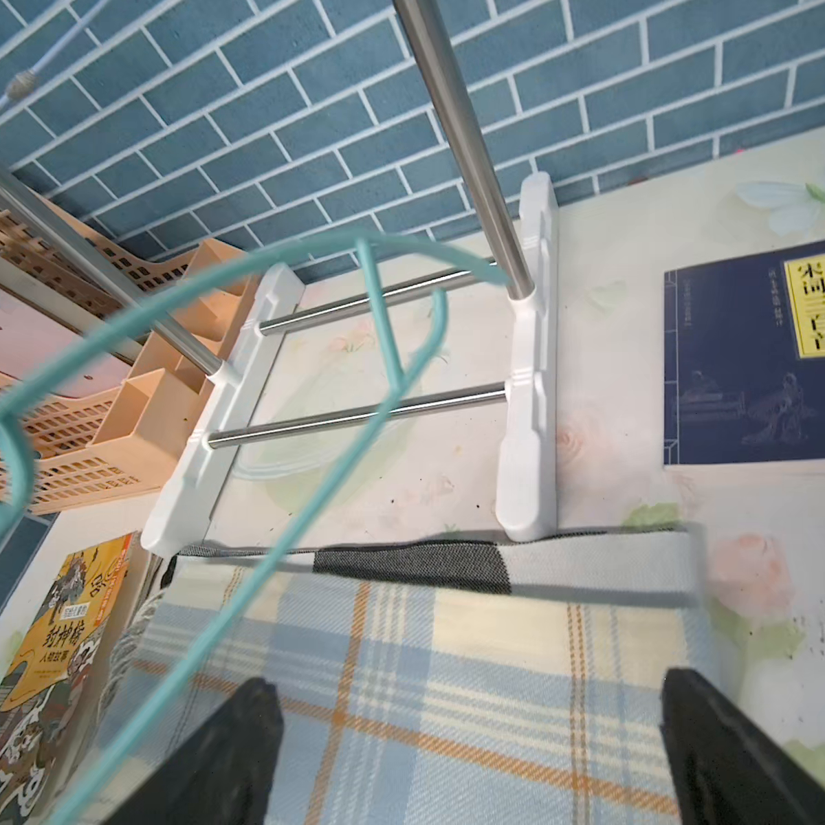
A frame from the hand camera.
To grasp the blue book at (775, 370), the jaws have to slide right.
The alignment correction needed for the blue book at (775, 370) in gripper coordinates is 22.3cm to the right and 2.5cm down.
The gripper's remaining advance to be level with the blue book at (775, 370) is 25.1cm.
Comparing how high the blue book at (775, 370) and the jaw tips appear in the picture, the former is higher.
